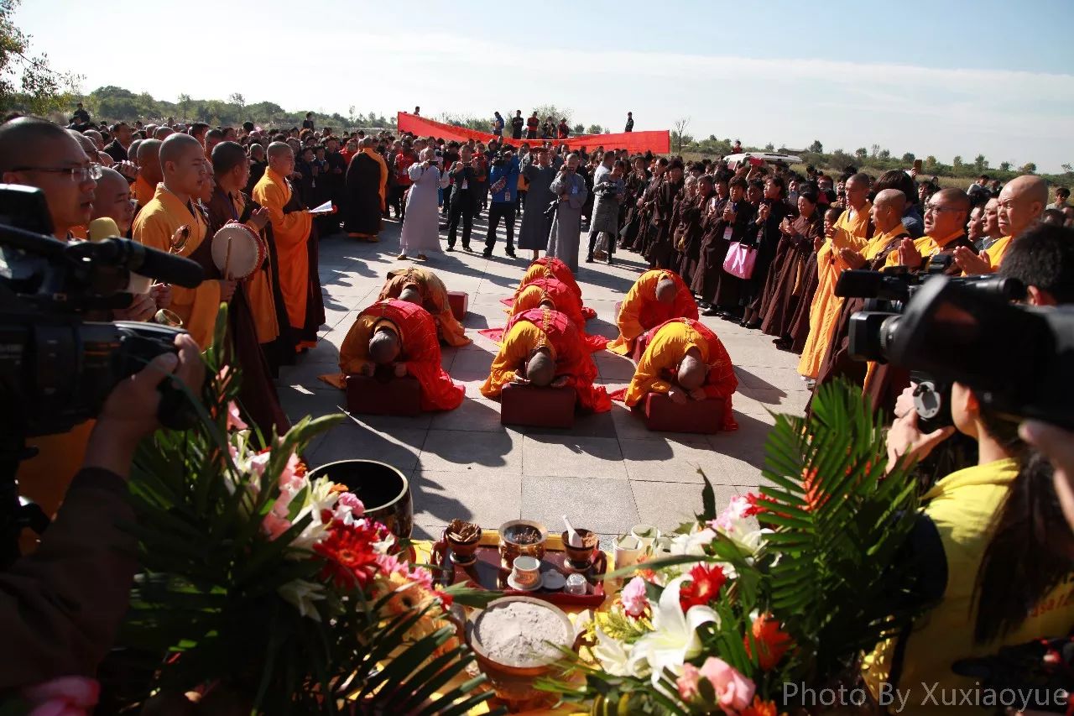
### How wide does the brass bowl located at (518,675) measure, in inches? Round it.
Roughly 10 in

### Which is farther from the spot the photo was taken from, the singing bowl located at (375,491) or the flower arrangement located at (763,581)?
The singing bowl

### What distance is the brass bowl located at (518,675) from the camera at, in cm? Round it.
Roughly 190 cm

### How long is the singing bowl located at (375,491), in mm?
Roughly 278 mm

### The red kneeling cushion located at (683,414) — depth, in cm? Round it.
Roughly 477 cm

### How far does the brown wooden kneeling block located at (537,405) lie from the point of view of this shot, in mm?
Roughly 4724 mm

